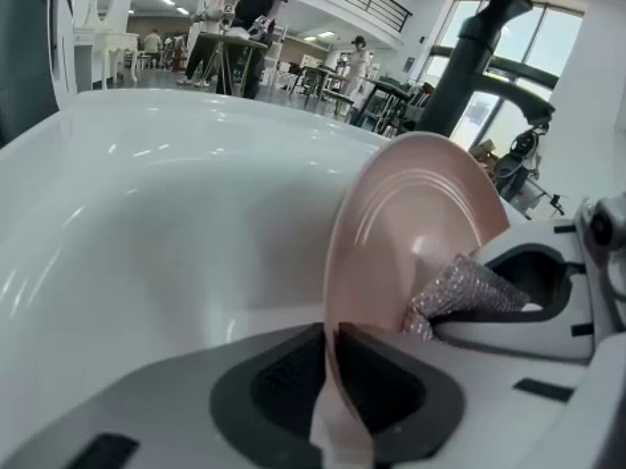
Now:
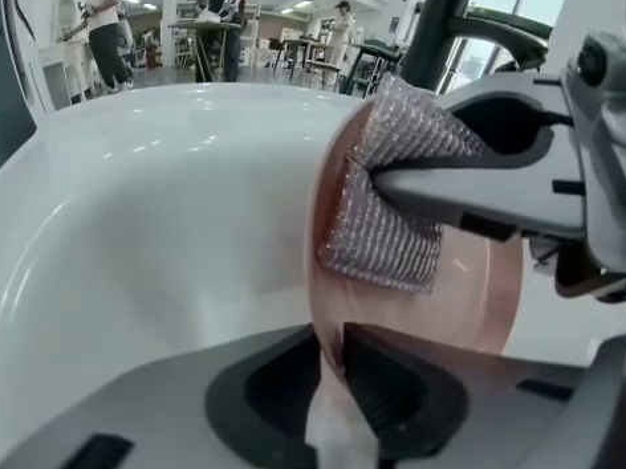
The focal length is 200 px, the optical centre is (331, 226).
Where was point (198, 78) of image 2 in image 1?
[218, 90]
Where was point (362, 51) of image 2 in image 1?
[376, 87]
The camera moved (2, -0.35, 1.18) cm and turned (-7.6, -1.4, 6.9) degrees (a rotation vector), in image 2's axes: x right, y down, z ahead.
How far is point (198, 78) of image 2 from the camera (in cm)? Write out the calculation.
In image 1: (218, 90)
Lens distortion: too large to triangulate
Depth ~ 129.0 cm
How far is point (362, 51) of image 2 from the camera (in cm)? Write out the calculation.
In image 1: (376, 87)
Lens distortion: too large to triangulate
Depth ~ 162.4 cm
